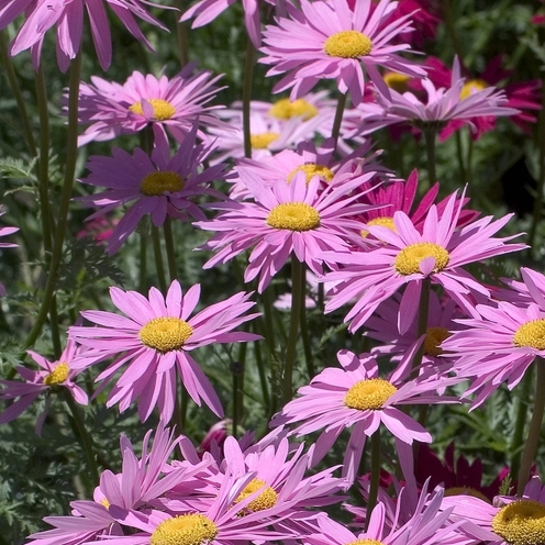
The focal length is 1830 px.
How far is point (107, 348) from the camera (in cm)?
56.9
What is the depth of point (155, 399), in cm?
56.3
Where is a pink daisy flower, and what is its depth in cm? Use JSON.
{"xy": [418, 263], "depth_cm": 56.7}
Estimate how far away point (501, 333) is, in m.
0.540
